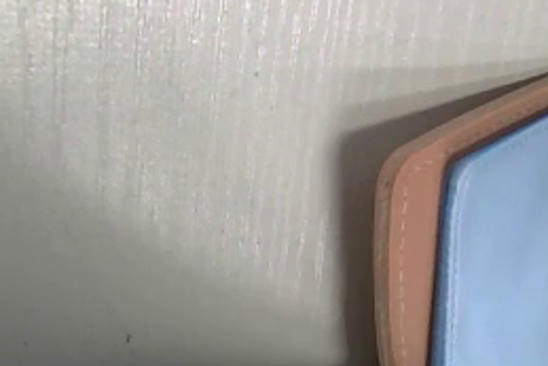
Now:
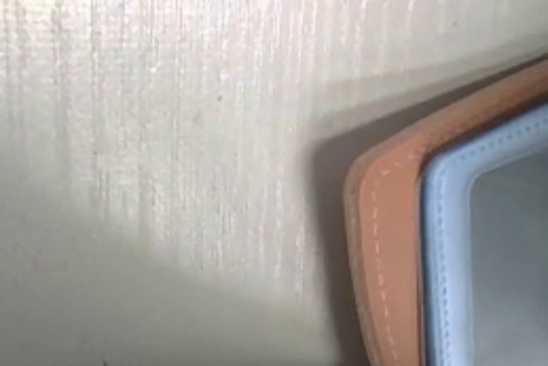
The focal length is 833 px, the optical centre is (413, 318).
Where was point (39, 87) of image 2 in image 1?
[84, 52]
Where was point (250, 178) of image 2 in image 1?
[280, 158]
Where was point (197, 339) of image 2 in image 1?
[219, 317]
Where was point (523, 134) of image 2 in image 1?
[544, 128]
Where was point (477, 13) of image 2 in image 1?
[503, 7]
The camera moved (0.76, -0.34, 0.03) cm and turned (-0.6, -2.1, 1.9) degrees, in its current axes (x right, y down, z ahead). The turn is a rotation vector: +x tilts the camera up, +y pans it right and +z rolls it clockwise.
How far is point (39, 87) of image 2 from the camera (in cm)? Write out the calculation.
Same point in image 1: (84, 52)
Lens distortion: small
With the camera's turn undone = (84, 52) rotated by (0.6, 2.1, -1.9) degrees = (109, 57)
Parallax in x = 109 - 39 = 70 px
Pixels from centre = 109 - 413 = -304 px
Depth = (focal length * move right - pixels from centre * move ahead) / parallax = (833 * 0.76 - (-304) * 0.03) / 70 = (633.08 - (-9.12)) / 70 = 642.2 / 70 = 9.2 cm
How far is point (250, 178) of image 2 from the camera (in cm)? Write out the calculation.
Same point in image 1: (280, 158)
Lens distortion: small
With the camera's turn undone = (280, 158) rotated by (0.6, 2.1, -1.9) degrees = (306, 154)
Parallax in x = 306 - 250 = 56 px
Pixels from centre = 306 - 413 = -107 px
Depth = (focal length * move right - pixels from centre * move ahead) / parallax = (833 * 0.76 - (-107) * 0.03) / 56 = (633.08 - (-3.21)) / 56 = 636.29 / 56 = 11.4 cm
